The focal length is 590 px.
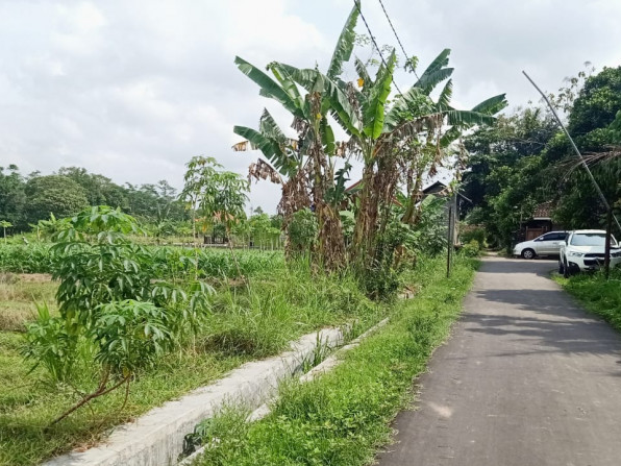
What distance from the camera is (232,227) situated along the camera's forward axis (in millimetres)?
8732

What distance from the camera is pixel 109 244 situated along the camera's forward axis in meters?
3.90

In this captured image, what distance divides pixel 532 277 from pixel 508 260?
41.7ft

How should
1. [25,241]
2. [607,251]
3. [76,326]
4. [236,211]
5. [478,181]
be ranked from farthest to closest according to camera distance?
[478,181] → [25,241] → [607,251] → [236,211] → [76,326]

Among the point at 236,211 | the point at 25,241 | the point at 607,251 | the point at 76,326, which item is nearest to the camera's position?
the point at 76,326

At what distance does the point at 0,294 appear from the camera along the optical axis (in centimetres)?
1207

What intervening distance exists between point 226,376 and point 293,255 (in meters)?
6.36

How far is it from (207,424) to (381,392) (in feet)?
6.11

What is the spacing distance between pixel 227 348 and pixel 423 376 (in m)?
2.30

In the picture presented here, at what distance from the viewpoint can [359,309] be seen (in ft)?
35.4

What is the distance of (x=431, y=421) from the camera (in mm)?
5334

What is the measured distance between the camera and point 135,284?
158 inches

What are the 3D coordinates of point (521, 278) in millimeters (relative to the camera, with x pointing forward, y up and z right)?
(20008, -1518, 6971)

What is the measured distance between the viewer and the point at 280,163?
13912 millimetres

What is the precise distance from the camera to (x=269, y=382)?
6158mm

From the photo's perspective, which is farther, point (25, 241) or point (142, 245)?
point (25, 241)

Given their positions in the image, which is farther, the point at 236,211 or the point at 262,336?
the point at 236,211

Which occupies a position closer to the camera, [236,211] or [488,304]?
[236,211]

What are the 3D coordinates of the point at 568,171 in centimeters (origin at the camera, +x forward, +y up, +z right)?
(1442, 146, 612)

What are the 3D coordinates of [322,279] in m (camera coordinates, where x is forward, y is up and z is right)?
(10.93, -0.86, 0.22)

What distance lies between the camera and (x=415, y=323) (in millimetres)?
9350

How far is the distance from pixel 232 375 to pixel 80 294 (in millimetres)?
2434

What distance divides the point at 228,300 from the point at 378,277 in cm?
526
